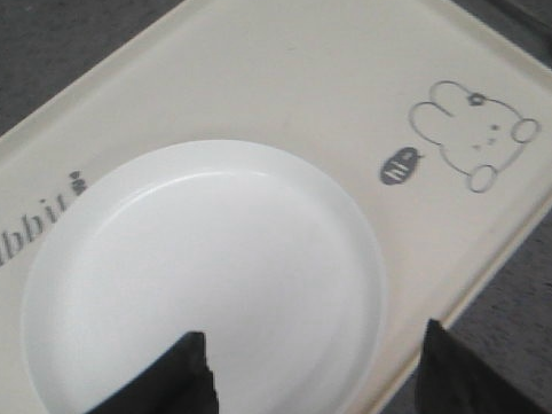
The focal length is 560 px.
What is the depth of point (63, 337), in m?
0.29
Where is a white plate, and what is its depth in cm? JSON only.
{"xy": [226, 240], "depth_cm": 31.8}
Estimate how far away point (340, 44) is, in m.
0.38
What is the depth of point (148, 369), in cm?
9.6
